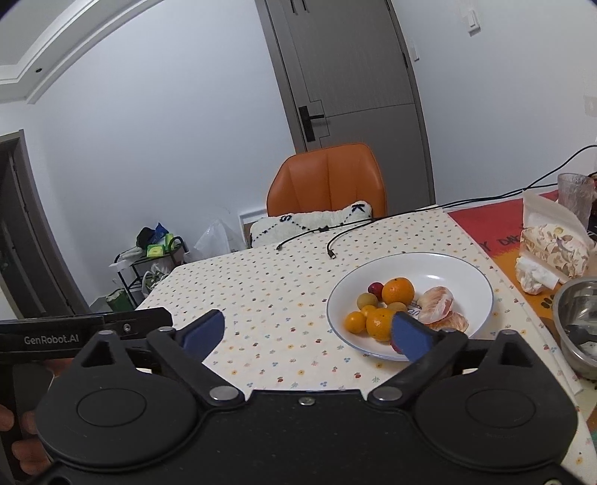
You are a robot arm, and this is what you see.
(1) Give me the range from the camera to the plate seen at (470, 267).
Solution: 0.32m
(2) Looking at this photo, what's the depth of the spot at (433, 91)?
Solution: 1.32m
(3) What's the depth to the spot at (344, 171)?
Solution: 0.99m
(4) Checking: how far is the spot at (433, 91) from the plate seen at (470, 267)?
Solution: 1.45m
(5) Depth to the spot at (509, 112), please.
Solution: 0.74m
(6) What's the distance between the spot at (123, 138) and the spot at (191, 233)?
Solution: 0.95m
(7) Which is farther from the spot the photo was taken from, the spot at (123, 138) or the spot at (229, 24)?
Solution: The spot at (123, 138)
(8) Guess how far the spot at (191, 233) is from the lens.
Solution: 1.98m
